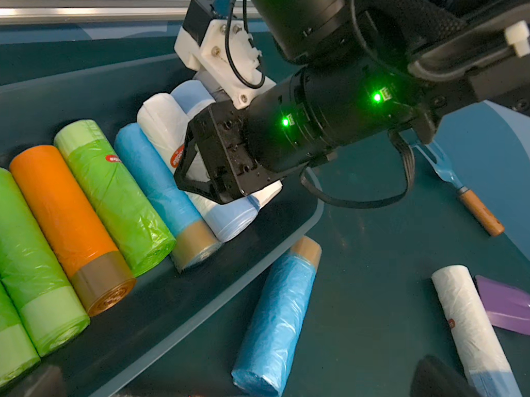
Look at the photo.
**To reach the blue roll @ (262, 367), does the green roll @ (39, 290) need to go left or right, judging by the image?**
right

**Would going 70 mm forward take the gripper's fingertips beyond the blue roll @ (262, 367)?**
nope

